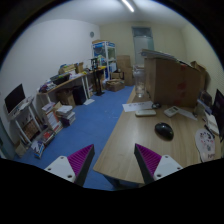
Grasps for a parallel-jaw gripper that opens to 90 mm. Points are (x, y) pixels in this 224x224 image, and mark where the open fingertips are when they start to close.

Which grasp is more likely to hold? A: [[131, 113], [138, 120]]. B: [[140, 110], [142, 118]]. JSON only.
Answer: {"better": "B", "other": "misses"}

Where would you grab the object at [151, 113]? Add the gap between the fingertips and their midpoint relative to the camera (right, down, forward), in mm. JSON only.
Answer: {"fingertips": [[146, 109], [152, 118]], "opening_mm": 89, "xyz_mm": [212, 11, 471]}

